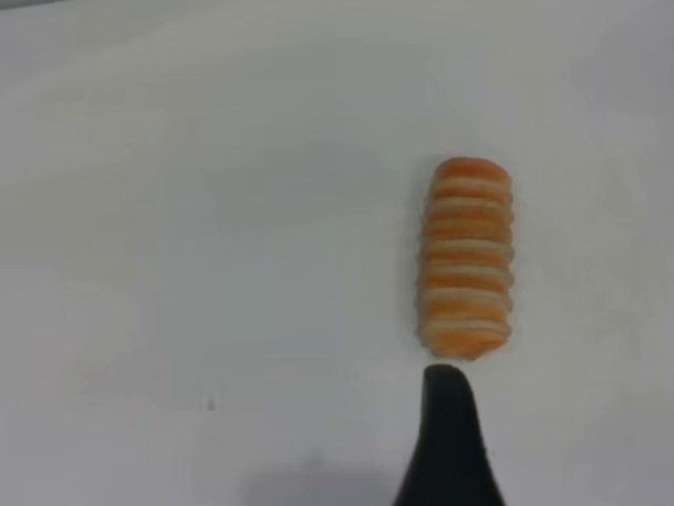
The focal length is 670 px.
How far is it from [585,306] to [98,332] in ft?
1.174

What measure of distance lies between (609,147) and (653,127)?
0.040 meters

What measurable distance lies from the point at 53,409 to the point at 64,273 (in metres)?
0.102

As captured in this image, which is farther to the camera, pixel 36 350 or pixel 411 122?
pixel 411 122

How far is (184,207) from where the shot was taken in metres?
0.532

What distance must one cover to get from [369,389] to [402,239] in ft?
0.385

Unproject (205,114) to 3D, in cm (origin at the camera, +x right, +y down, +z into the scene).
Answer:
(-10.8, -11.5, 56.1)

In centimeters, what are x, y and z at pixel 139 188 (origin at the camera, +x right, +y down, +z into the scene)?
(-15.6, -5.2, 53.9)

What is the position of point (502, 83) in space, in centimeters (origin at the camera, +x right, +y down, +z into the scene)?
(13.7, -14.0, 56.1)

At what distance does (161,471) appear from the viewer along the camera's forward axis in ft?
1.519

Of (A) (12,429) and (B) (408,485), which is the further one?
(A) (12,429)

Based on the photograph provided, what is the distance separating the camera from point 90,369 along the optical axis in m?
0.489

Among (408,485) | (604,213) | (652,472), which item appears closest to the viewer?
(408,485)

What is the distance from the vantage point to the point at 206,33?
1.931ft

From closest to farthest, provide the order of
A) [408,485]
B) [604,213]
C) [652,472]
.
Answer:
[408,485], [652,472], [604,213]

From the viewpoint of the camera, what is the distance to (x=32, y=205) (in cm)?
53.6

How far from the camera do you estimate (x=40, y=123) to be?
1.845ft

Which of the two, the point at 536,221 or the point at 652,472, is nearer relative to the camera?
the point at 652,472

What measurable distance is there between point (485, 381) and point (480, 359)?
0.63 inches

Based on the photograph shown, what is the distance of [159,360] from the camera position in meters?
0.490

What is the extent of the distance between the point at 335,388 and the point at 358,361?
0.025 m

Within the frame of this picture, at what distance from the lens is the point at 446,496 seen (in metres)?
0.085

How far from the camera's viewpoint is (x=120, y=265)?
51.7 centimetres
